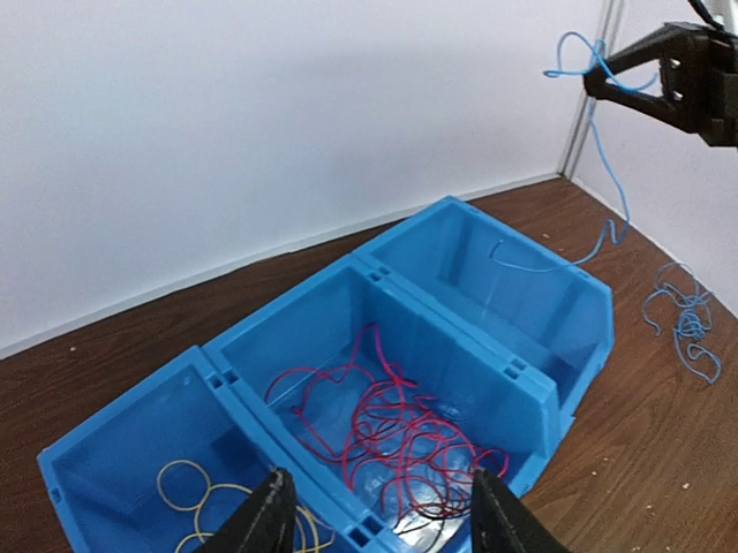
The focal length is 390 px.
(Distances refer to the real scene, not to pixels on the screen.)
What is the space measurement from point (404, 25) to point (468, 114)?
190 millimetres

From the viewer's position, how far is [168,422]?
0.836ft

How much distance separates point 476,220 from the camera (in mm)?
400

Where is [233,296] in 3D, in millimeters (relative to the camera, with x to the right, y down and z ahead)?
(-176, 10, 448)

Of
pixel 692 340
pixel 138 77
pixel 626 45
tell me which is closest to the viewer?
pixel 138 77

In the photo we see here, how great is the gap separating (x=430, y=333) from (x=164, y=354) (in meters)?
0.29

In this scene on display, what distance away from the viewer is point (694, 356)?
1.342 ft

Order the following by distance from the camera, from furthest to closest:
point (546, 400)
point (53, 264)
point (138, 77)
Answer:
point (53, 264) → point (138, 77) → point (546, 400)

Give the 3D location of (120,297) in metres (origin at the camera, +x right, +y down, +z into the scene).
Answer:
(-0.345, 0.012, 0.441)

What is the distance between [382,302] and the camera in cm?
32.4

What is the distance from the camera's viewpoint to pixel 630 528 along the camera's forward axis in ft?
0.87

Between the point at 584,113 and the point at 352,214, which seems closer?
the point at 352,214

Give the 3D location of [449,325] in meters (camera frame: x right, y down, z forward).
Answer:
(0.053, 0.028, 0.290)

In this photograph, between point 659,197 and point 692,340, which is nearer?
point 692,340

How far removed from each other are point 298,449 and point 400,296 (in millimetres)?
146

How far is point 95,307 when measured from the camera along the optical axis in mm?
425

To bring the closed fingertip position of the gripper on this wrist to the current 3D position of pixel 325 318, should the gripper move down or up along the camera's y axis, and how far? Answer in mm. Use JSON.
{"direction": "up", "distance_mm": 26}

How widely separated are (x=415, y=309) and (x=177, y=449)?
0.760 ft

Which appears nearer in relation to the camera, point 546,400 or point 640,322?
point 546,400

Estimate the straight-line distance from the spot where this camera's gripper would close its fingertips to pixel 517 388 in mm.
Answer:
190

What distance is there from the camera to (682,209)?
0.56m

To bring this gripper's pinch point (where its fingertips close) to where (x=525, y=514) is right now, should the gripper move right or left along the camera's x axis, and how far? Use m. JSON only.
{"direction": "right", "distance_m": 0.029}

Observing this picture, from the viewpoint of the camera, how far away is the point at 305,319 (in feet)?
1.06

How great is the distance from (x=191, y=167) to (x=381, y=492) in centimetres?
38.9

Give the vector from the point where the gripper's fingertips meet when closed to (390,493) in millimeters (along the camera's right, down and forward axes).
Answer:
(8, 120, 204)

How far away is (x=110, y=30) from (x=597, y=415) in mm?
629

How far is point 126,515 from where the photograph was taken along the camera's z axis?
0.24m
